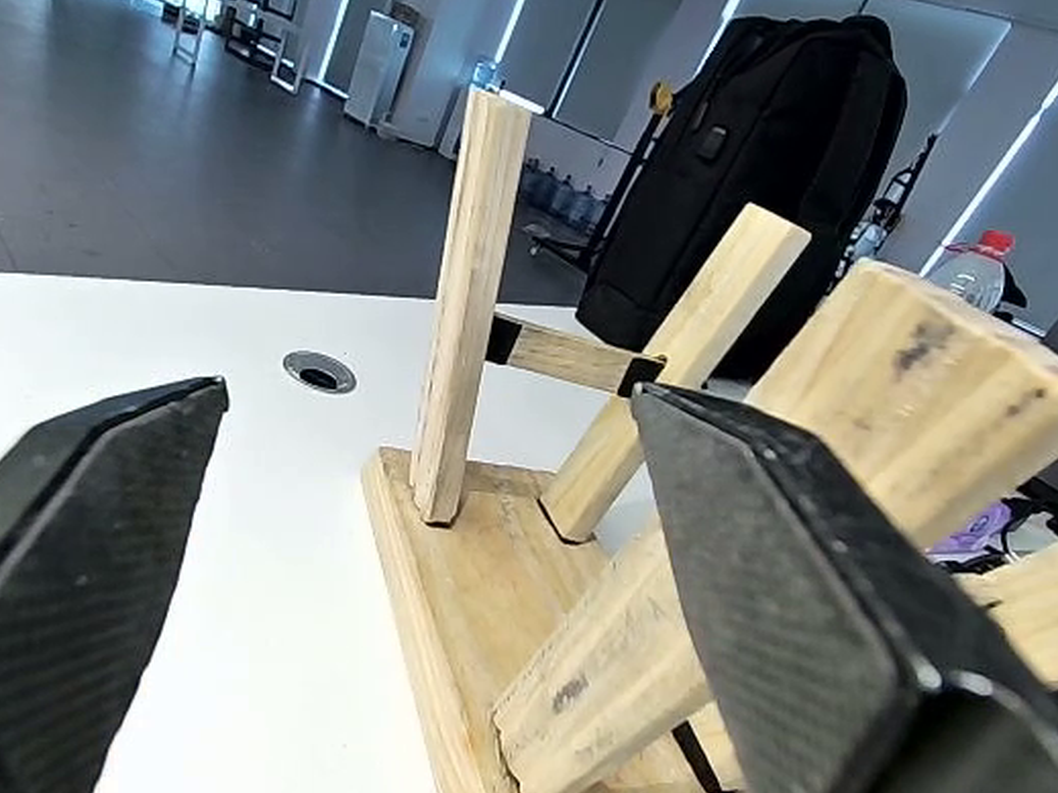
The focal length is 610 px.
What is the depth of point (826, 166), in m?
0.71
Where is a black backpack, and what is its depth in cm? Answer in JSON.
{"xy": [773, 153], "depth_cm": 71.1}
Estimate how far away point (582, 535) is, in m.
0.36
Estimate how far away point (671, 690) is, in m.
0.16
